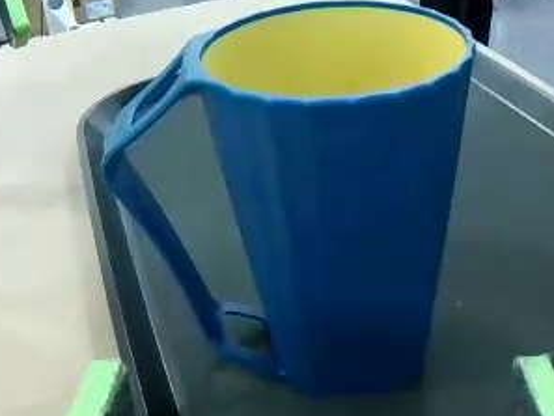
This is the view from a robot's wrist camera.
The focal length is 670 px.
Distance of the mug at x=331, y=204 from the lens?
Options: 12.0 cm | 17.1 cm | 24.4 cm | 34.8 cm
17.1 cm
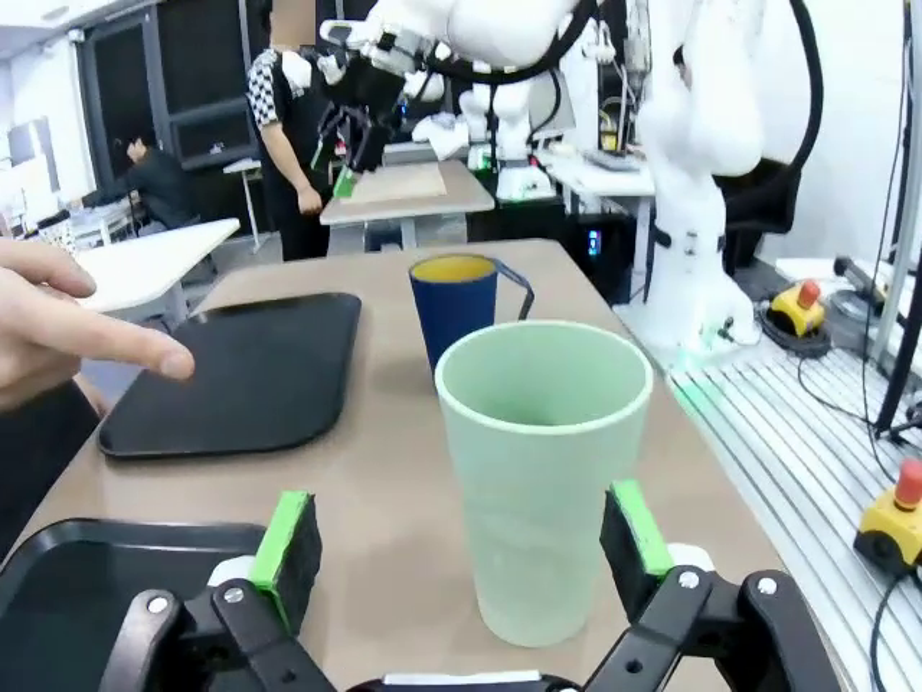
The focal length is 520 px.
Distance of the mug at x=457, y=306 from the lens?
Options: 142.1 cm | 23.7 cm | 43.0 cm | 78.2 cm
43.0 cm
